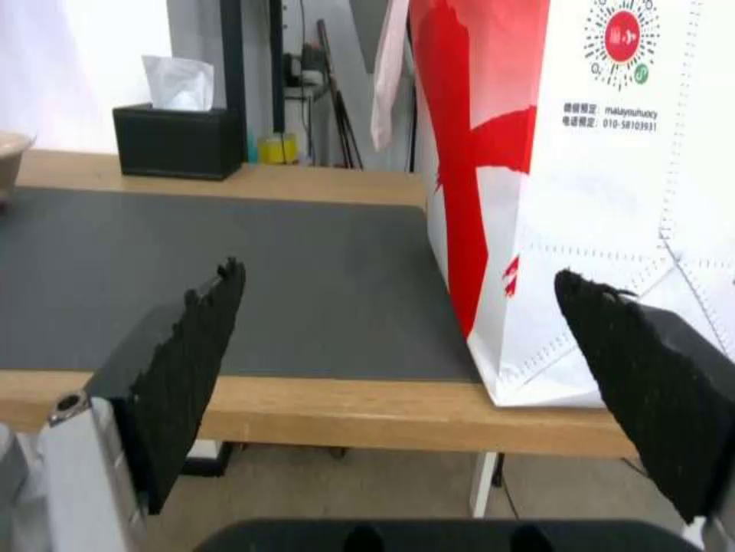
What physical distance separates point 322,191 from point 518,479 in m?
1.139

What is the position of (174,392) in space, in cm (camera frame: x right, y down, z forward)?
(-4.2, 1.9, 8.1)

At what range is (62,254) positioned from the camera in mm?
434

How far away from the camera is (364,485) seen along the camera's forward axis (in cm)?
127.7

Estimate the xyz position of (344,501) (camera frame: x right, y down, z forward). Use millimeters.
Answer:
(-76, 563, 1226)

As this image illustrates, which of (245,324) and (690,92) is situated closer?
(690,92)

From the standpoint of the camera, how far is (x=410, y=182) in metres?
0.800

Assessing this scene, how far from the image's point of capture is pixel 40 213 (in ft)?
1.692

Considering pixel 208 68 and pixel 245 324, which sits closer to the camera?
pixel 245 324

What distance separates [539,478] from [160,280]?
1.413 m

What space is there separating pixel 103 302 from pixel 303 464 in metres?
1.070

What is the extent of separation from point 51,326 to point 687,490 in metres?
0.431

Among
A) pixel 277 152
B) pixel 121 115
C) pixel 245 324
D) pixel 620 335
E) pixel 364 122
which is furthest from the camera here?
pixel 364 122

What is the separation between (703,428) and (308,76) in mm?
2676

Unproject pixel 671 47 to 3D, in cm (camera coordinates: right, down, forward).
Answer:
(17.1, -9.5, 20.7)

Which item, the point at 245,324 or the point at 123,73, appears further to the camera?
the point at 123,73

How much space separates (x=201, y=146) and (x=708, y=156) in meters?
0.712

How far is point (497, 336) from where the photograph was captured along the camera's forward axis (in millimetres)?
261

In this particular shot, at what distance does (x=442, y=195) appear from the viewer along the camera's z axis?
0.996 feet

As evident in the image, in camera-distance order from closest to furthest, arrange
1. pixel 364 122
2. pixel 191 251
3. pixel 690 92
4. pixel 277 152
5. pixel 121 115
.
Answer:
pixel 690 92, pixel 191 251, pixel 121 115, pixel 277 152, pixel 364 122

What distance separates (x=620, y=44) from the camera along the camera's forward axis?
20.8 centimetres

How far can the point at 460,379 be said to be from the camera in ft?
0.986

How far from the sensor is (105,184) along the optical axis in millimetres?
636
